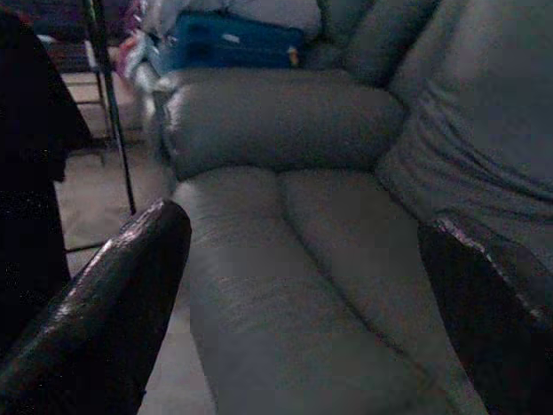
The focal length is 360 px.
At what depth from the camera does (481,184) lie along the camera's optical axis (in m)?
0.661

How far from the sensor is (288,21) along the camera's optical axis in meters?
1.029

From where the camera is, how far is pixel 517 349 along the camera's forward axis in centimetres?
6.4

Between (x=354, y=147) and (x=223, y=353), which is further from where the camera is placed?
(x=354, y=147)

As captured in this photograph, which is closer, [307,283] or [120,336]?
[120,336]

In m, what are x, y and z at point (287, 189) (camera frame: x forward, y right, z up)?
(0.747, 0.022, 0.037)

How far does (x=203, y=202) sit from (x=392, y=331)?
393mm

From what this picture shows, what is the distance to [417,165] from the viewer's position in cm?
77.8

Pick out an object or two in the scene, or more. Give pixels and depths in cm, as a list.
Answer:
- blue bag (225,41): 96.8 cm

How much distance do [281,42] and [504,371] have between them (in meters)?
1.089

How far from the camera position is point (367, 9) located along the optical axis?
0.992 metres

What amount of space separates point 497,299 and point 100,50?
1.172 m

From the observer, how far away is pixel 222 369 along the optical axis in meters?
0.480

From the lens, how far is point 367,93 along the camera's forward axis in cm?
85.5

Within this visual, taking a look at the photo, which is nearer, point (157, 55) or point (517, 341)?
point (517, 341)

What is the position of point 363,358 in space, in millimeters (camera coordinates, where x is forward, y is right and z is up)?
(448, 108, -187)

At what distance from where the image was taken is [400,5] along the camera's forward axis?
0.904 metres

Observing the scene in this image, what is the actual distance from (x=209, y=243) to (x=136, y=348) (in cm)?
54.8
